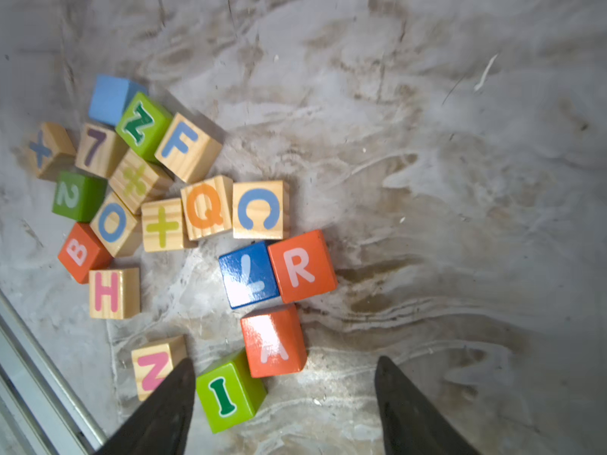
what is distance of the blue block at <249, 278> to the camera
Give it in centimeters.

13.8 centimeters

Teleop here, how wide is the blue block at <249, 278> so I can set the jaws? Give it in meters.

0.029 meters

